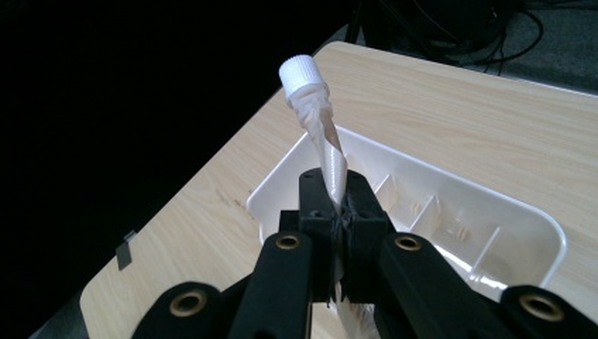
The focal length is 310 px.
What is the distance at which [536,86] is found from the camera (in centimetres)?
36.2

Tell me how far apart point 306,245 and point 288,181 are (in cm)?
26.6

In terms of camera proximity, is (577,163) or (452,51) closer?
(577,163)

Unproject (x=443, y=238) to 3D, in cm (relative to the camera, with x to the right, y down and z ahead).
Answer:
(14.5, 6.9, 30.5)

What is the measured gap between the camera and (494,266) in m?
0.272

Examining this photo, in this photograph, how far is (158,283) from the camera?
0.418 metres

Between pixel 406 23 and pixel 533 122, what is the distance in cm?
88.4

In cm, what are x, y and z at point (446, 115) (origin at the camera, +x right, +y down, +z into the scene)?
(18.8, -6.9, 38.8)

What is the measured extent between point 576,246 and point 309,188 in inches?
11.69

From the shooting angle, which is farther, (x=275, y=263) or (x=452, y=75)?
(x=452, y=75)

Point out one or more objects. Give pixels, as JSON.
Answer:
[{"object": "white screw cap", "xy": [302, 72]}]

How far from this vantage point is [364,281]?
0.257 feet

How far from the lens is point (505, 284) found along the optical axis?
26.5 centimetres

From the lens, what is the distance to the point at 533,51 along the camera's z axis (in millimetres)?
1095

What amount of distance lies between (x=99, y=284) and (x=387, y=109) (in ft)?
1.631

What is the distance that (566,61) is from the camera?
1.026 metres

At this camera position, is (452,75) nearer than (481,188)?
No

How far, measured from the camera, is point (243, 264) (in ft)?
1.252
